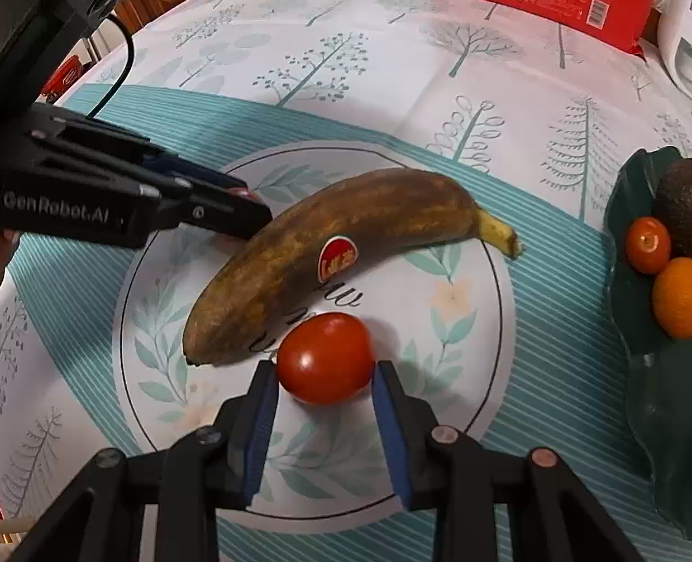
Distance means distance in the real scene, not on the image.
**Distance from the spot at 531,243 to the spot at 147,123? Round it. Reply in plain English.**
Approximately 30 cm.

**Does the gap between the lens and the spot at 531,243 exceed 30 cm?**
No

**What is the true 3D distance from the spot at 497,431 to the spot at 127,188? Round it. Reply in plain English.**
My estimate is 16 cm.

**As seen in the photo, which lies farther from the camera: the spot at 147,123 or the spot at 127,188? Reply in plain English.**
The spot at 147,123 is the more distant one.

**Who is nearer to the camera, the spot at 503,539 or the spot at 189,13? Reply in plain English.**
The closer one is the spot at 503,539.

**Find which of the spot at 115,456 and the spot at 497,431 lies farther from the camera. Reply in plain English.**
Looks like the spot at 497,431.

